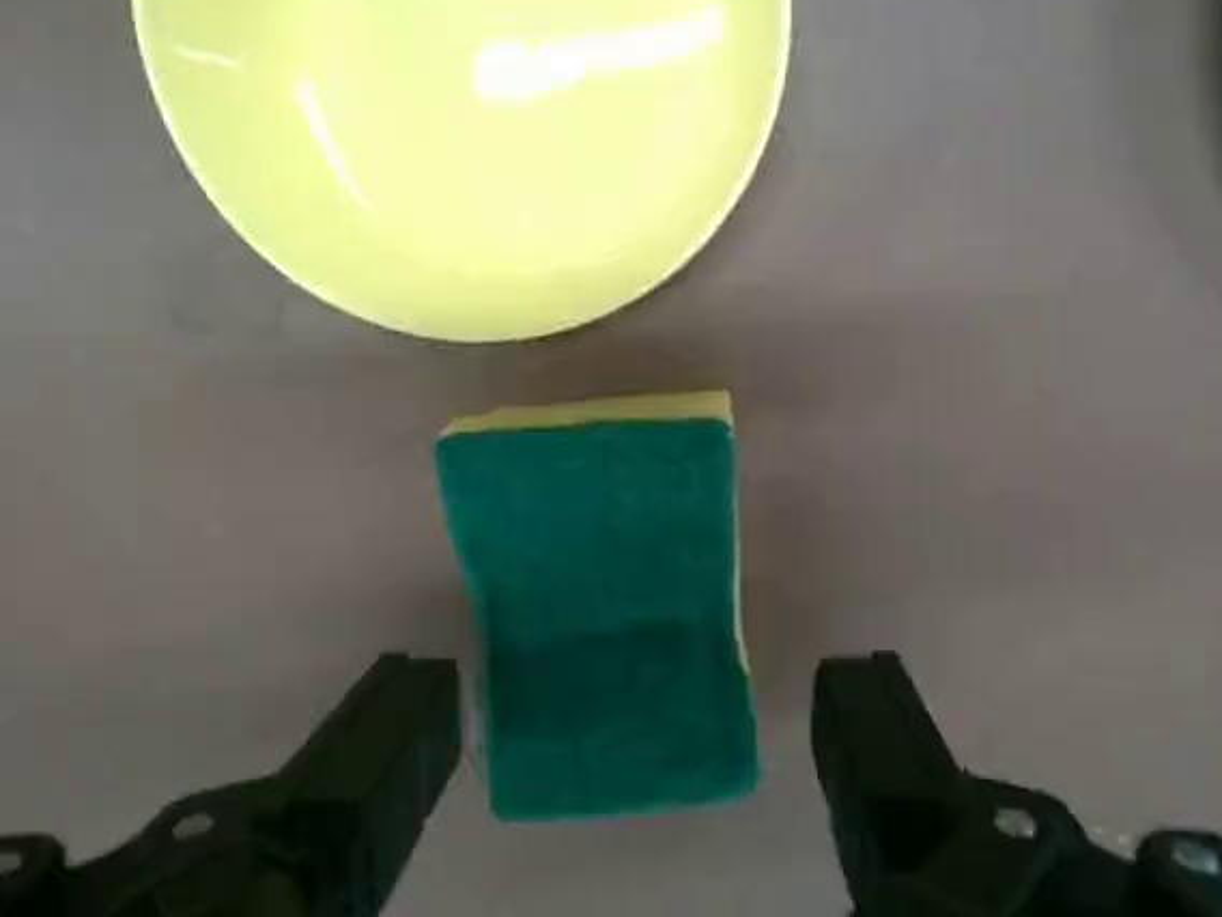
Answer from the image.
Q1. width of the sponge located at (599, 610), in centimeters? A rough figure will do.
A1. 6 centimeters

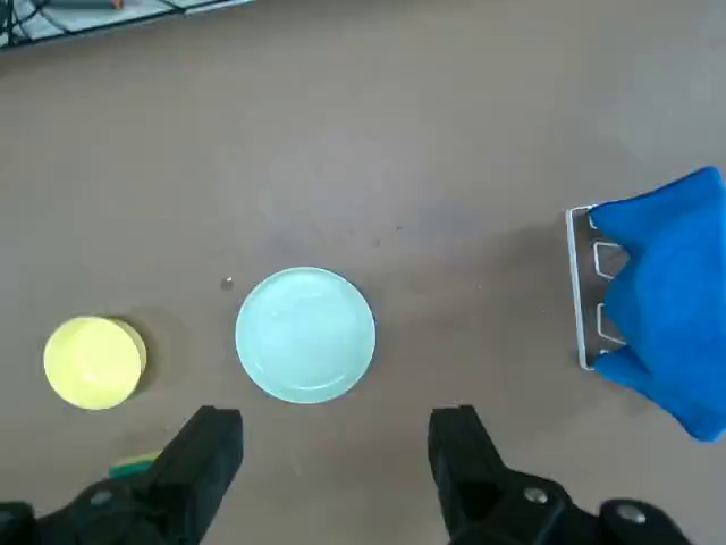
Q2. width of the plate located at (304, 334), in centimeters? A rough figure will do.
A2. 19 centimeters

